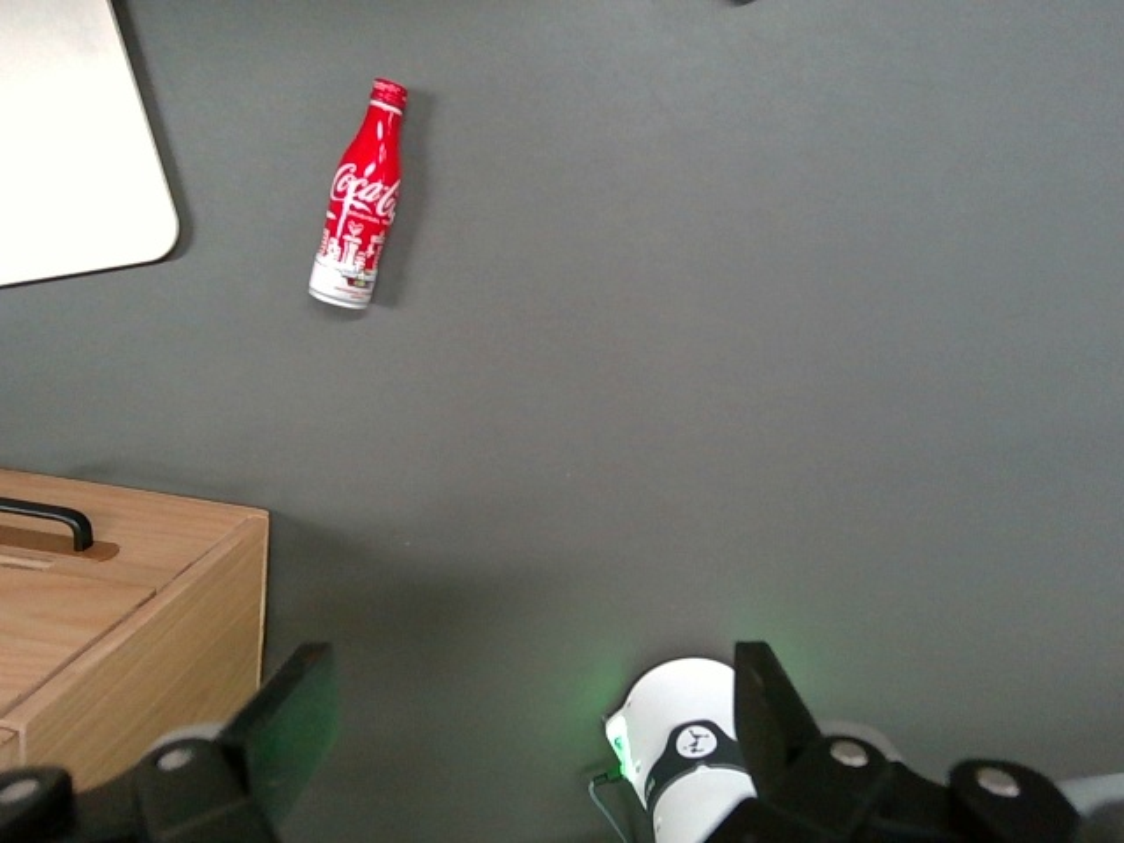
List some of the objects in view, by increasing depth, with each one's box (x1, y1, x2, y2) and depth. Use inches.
1. wooden box: [0, 469, 269, 789], 18.5 in
2. red coca-cola bottle: [309, 79, 407, 309], 22.2 in
3. silver laptop: [0, 0, 179, 286], 23.6 in

